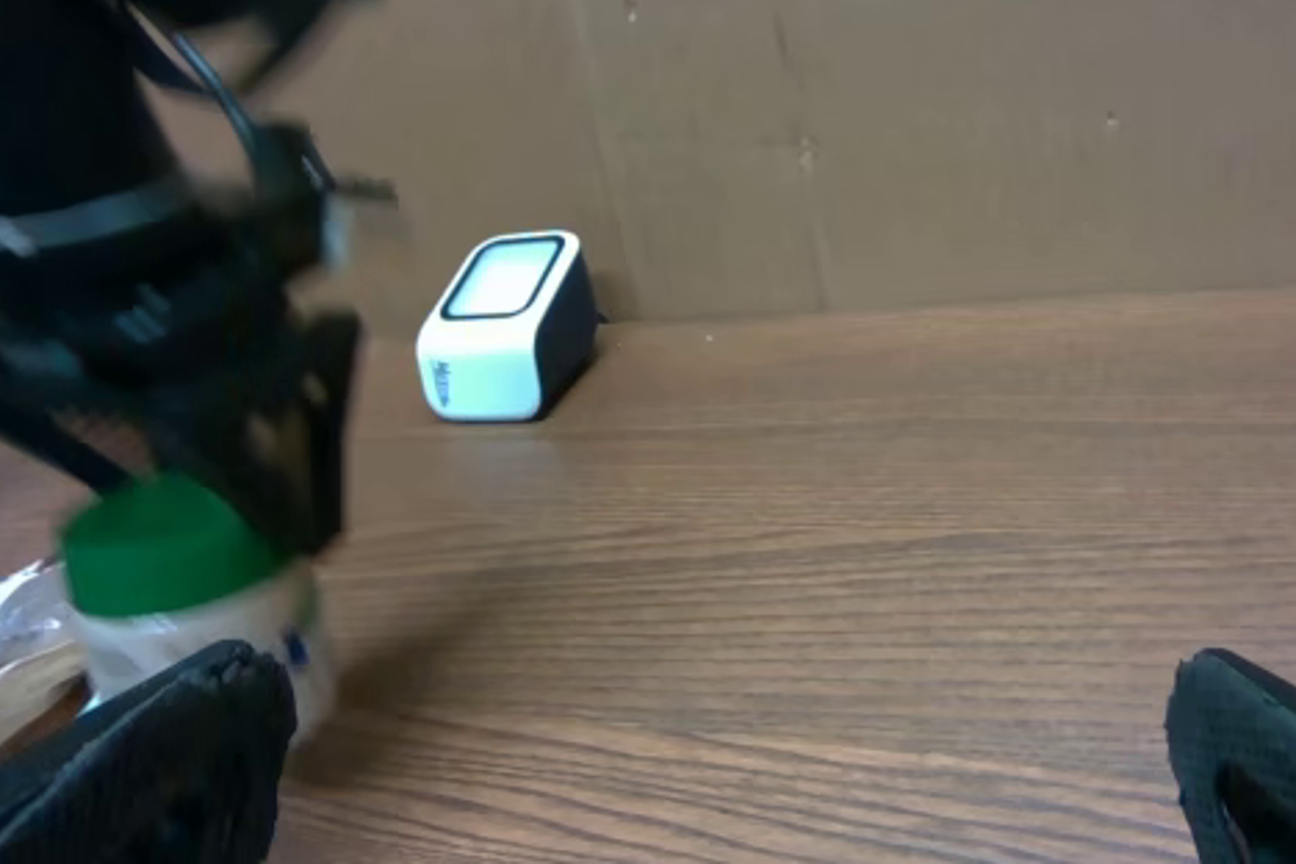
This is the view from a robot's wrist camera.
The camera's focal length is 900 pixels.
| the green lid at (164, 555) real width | 5.4 centimetres |
